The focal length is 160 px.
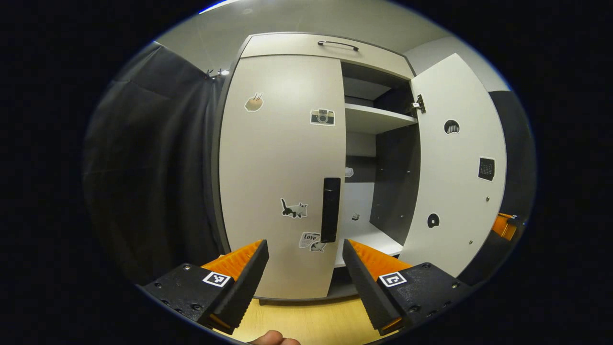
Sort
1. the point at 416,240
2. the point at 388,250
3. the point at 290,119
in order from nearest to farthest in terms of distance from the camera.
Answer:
the point at 290,119 < the point at 416,240 < the point at 388,250

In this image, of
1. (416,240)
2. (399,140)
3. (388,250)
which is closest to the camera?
(416,240)

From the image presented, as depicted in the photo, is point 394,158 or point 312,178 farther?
point 394,158

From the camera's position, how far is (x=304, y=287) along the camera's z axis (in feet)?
1.046

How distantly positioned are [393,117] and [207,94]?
1045mm

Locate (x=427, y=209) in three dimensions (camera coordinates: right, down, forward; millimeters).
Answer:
(313, 102, 295)

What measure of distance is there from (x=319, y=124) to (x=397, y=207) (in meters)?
0.400

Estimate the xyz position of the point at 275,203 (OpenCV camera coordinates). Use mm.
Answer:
(-60, 62, 285)

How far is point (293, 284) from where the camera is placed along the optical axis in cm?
31.3

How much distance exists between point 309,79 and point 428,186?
1.339 feet

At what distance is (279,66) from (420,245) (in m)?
0.618

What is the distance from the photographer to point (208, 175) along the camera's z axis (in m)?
0.784

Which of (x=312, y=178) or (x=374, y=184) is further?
(x=374, y=184)

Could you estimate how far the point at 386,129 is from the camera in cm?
47.2

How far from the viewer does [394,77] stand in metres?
0.325

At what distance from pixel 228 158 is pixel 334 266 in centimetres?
37.3

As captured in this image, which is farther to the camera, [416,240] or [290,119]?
[416,240]

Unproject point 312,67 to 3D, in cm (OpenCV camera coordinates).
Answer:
(1.4, -27.9, 26.8)

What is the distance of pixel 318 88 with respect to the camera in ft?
0.902

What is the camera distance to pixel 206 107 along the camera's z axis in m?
0.739

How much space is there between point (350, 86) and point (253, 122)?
0.407 metres

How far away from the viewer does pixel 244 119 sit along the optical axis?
0.261 metres

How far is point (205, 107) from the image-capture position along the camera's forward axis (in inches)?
28.49
